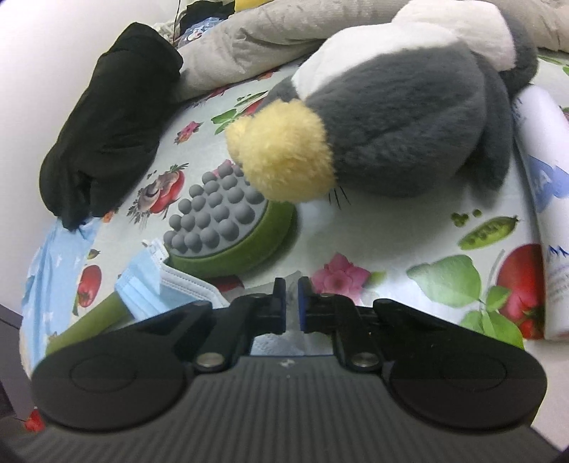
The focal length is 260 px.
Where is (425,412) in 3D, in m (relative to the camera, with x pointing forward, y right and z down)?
(0.036, 0.026, 0.037)

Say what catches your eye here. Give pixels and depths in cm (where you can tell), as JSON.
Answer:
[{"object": "black garment", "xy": [107, 125], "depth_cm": 34.7}, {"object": "mask", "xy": [142, 285], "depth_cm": 18.2}, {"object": "white bottle", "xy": [548, 178]}]

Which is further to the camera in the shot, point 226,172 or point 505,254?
point 226,172

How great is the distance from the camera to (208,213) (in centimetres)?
19.7

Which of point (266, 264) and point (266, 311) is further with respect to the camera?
point (266, 264)

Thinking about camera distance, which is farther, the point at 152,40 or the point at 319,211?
the point at 152,40

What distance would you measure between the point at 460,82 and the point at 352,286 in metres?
0.143

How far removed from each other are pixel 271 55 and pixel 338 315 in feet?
1.422

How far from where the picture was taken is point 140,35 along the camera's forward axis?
0.330 metres

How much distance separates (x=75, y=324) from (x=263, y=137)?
13.20 inches

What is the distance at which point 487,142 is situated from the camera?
0.130 meters

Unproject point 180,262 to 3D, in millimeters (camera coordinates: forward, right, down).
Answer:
(203, -90, 34)

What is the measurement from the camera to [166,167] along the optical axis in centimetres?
36.1

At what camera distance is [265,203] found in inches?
7.50

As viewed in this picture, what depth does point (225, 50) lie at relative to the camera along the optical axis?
1.352 feet

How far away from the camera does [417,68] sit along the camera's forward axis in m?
0.097

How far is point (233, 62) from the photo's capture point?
0.409m

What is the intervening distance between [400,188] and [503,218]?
11.1 centimetres
